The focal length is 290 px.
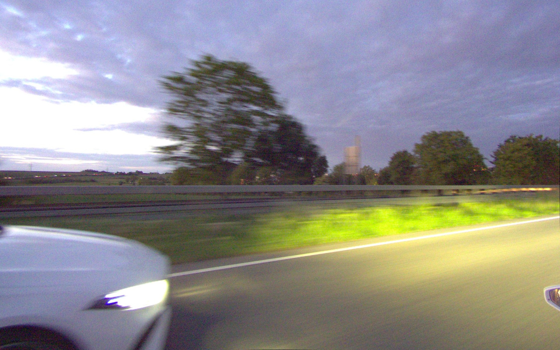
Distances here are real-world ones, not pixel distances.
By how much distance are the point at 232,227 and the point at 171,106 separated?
585 inches

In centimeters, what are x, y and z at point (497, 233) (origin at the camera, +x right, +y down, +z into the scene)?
(587, 148, 782)

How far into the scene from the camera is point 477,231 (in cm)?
803

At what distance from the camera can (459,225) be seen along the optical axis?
9066mm

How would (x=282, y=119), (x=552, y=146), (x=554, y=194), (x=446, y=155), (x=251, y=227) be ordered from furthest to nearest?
(x=552, y=146)
(x=446, y=155)
(x=282, y=119)
(x=554, y=194)
(x=251, y=227)

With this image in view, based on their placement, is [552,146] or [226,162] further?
[552,146]

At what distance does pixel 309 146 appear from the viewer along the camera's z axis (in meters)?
25.2

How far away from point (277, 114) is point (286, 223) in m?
14.8

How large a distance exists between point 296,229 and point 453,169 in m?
46.9

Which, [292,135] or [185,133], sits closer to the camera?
[185,133]

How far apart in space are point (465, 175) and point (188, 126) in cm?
4431

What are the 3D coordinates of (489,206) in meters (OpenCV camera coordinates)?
(10.03, 1.36, 13.90)

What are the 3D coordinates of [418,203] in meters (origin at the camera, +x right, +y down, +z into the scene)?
(5.88, 1.11, 12.44)

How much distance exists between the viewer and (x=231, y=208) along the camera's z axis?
8.13 m

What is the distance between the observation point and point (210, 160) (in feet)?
66.2

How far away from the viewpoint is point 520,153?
4387cm

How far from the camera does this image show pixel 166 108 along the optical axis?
782 inches

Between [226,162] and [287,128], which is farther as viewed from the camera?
[287,128]

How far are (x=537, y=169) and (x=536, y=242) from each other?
58311mm

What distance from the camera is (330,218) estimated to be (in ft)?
27.4

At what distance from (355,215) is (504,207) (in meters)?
8.31

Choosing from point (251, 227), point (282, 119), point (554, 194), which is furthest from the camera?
point (282, 119)

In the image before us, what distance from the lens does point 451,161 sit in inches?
1834
